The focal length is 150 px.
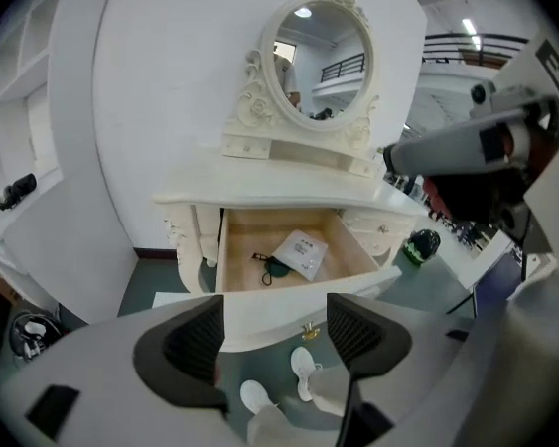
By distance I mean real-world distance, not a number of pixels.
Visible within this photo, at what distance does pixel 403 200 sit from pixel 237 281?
696 mm

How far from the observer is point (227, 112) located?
0.50 m

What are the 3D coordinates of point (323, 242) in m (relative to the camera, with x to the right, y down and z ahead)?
(0.127, 0.056, 0.423)

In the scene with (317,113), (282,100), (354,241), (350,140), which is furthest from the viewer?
(350,140)

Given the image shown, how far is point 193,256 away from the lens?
386 millimetres

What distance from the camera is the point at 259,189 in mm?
324

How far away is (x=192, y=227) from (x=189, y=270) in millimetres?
167

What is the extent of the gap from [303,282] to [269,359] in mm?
590

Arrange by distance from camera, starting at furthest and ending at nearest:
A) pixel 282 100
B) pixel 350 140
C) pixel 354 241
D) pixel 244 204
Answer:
pixel 350 140
pixel 282 100
pixel 354 241
pixel 244 204

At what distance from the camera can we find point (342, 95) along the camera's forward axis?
524 mm

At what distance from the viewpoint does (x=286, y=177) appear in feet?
1.38

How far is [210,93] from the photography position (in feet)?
1.44

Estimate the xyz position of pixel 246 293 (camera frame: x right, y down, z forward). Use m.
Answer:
(-0.040, 0.085, 0.169)

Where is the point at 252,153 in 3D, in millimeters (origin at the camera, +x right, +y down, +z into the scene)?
(-96, -252, 506)

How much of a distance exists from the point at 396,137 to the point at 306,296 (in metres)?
1.04

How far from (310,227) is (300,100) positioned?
0.53 meters

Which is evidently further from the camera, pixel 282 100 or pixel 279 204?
pixel 282 100

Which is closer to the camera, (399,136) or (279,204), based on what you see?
(279,204)

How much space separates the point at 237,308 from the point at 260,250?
208 mm

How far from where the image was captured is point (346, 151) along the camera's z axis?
22.90 inches

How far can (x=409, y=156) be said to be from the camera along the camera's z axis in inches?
2.82

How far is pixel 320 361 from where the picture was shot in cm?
58.1

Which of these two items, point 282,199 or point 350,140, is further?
point 350,140
